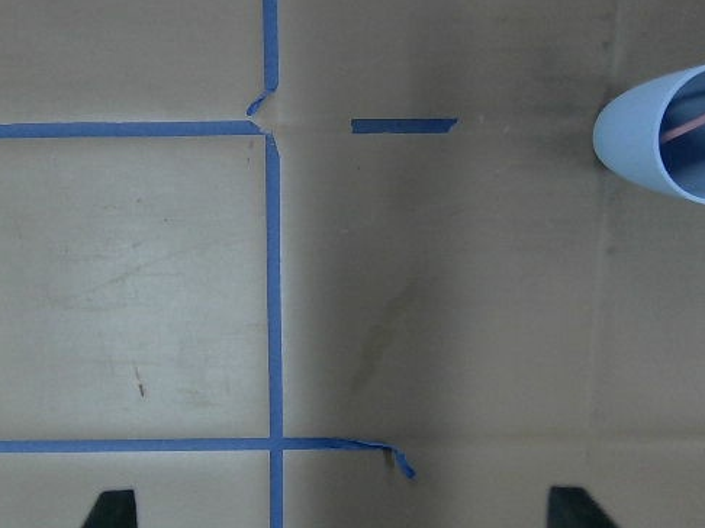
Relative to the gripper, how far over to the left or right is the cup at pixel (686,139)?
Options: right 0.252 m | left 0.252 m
right 0.252 m
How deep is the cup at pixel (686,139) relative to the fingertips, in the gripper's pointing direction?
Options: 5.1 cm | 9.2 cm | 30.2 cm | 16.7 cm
30.2 cm
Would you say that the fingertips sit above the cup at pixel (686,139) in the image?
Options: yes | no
no
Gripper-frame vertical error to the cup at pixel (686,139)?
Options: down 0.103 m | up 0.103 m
up 0.103 m
